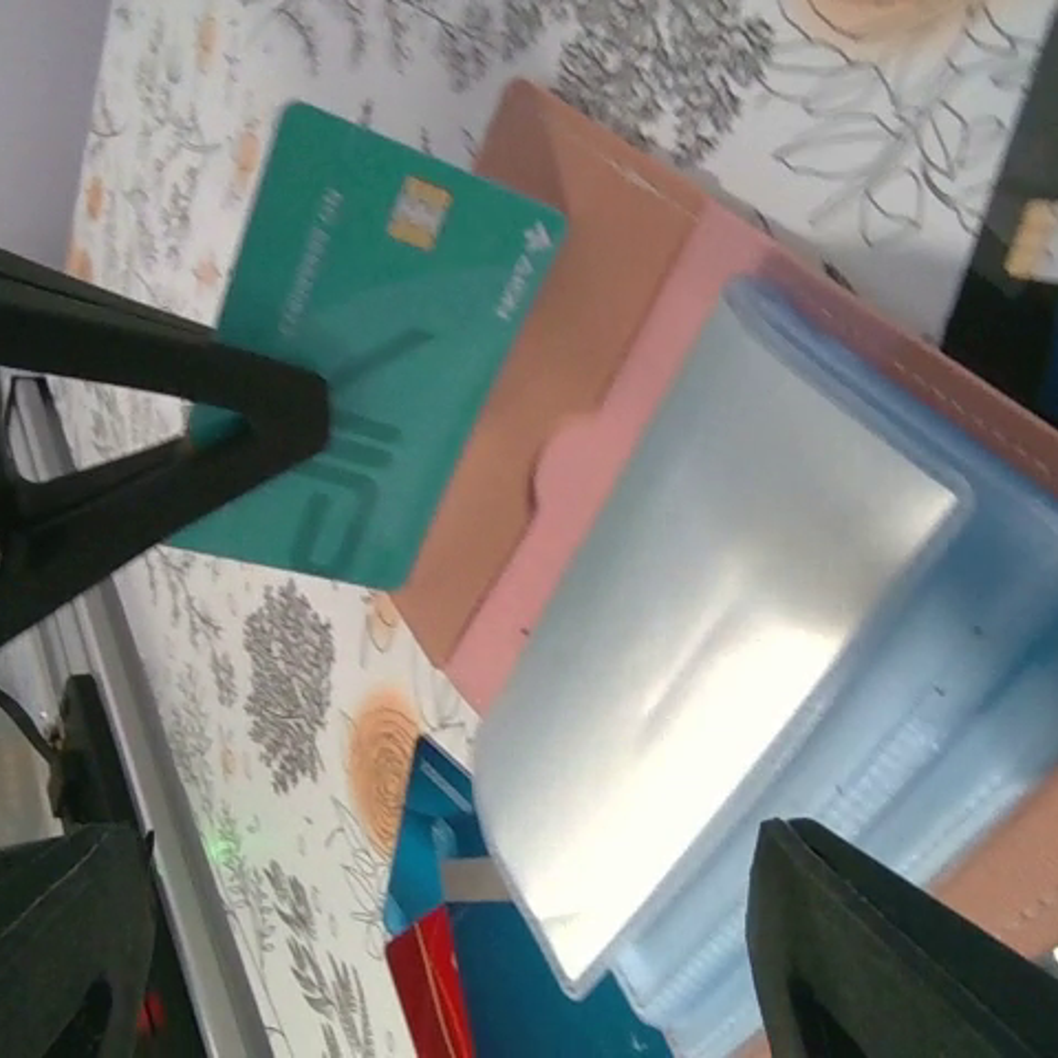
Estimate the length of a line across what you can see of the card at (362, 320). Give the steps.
Physical size ≈ 8.4 cm
Edges: (261, 563), (431, 156)
Size in the image = √((431 - 261)² + (563 - 156)²) = 441 px
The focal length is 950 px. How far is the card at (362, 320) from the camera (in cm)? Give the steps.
Depth = focal length × physical size / size in the image = 950 × 8.4 / 441 = 18.1 cm
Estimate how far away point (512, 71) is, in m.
0.19
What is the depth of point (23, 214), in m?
0.48
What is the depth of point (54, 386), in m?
0.49
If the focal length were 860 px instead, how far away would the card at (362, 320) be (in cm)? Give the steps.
Depth = focal length × physical size / size in the image = 860 × 8.4 / 441 = 16.4 cm
